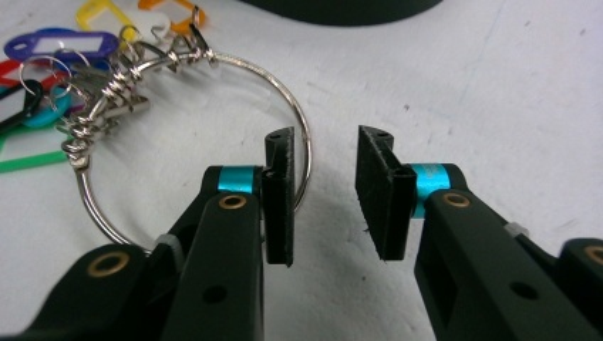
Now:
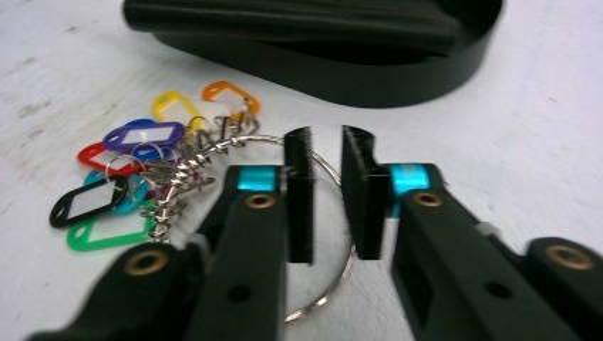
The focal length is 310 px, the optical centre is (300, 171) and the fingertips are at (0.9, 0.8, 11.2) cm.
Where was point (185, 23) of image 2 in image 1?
out of view
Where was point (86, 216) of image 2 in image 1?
out of view
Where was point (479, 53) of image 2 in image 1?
out of view
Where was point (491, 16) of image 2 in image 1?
out of view
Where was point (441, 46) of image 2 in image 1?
out of view
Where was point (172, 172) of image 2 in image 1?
[105, 82]
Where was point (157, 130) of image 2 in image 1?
[80, 39]
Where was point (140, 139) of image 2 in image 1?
[58, 49]
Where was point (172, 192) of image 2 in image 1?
[99, 108]
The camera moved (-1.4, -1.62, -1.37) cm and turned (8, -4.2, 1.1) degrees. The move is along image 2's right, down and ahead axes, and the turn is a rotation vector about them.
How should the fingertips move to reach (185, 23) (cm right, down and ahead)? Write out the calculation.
In image 1: out of view, so can't triangulate
Depth ≈ 17.2 cm
Right of the camera = (x − centre x) × depth ÷ focal length = (185 − 300) × 17.2 ÷ 310 = -6.4 cm
Down from the camera = (y − centre y) × depth ÷ focal length = (23 − 171) × 17.2 ÷ 310 = -8.2 cm
Offset = (right, down, depth) − fingertips = (-6.4, -8.2, 17.2) − (0.9, 0.8, 11.2) = (-7.3, -9.0, 6.0) cm
Is that point where the fingertips would close? no
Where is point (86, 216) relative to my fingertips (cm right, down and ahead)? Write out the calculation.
In image 1: out of view, so can't triangulate
Depth ≈ 14.8 cm
Right of the camera ≈ -10.4 cm
Down from the camera ≈ 2.2 cm
Offset = (right, down, depth) − fingertips = (-10.4, 2.2, 14.8) − (0.9, 0.8, 11.2) = (-11.3, 1.4, 3.6) cm
Is that point where the fingertips would close? no
